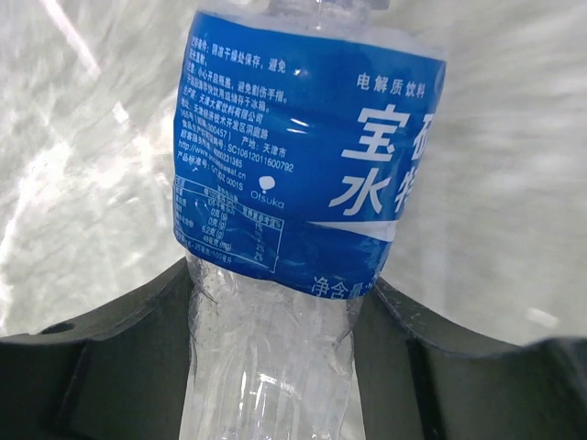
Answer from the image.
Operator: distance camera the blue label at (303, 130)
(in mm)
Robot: Close to 77mm.
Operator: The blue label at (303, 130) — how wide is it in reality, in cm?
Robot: Just about 6.3cm.
